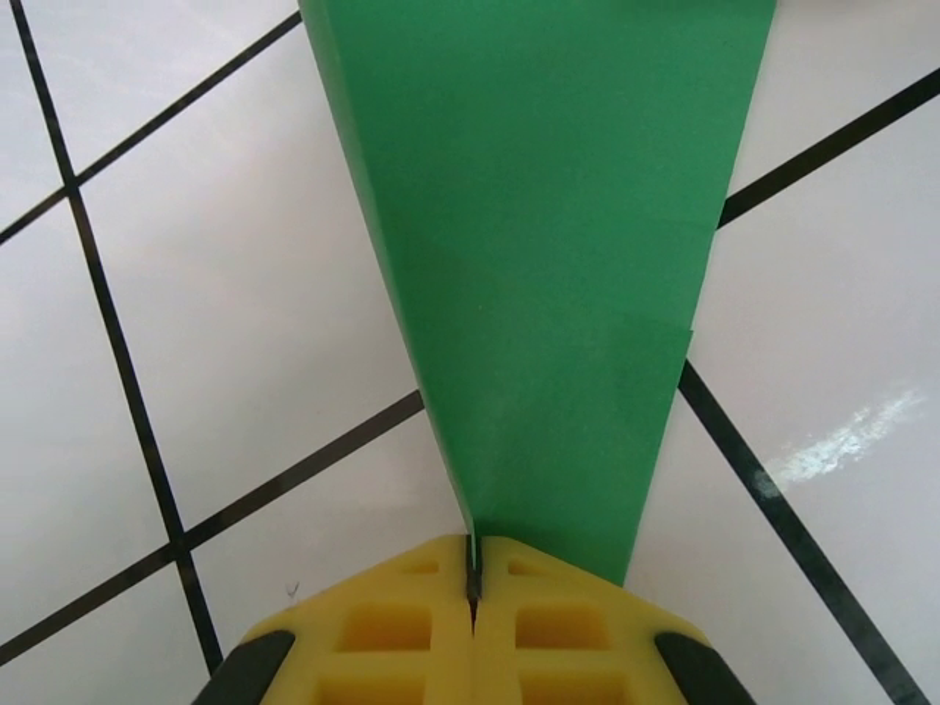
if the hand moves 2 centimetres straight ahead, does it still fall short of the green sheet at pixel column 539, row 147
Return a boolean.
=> true
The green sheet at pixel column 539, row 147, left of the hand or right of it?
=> right
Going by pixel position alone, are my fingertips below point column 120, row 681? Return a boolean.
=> false
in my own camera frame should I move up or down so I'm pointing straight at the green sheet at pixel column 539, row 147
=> up
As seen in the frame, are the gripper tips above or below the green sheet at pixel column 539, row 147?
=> below
